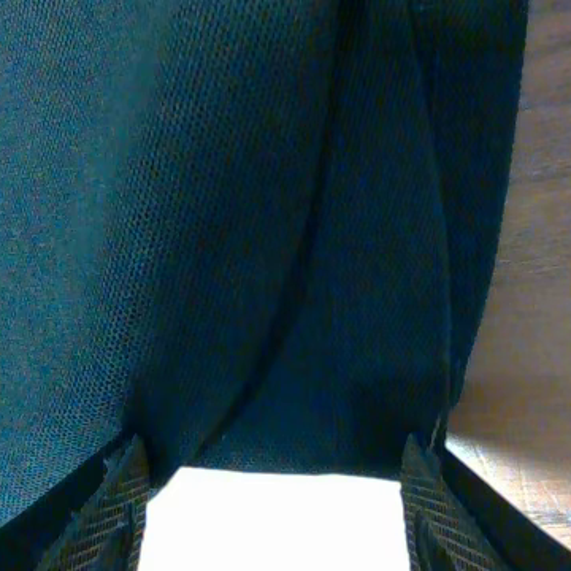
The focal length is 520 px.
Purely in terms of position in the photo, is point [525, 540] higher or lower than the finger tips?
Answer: lower
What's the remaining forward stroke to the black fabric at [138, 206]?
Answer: 16mm
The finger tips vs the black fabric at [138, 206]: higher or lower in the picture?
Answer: lower
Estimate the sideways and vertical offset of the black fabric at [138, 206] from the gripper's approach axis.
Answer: 24mm to the left, then 46mm up
